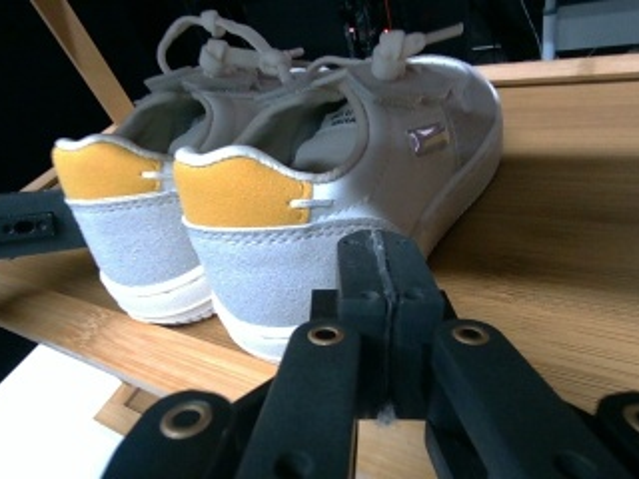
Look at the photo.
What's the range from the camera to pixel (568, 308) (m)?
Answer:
0.124 m
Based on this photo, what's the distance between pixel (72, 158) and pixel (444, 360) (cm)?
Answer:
11.9 cm
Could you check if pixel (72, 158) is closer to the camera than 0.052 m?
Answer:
No
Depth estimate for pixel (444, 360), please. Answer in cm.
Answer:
6.8 cm
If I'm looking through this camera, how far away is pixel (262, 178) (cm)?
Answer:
10.6 cm
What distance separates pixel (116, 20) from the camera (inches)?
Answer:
51.2 in
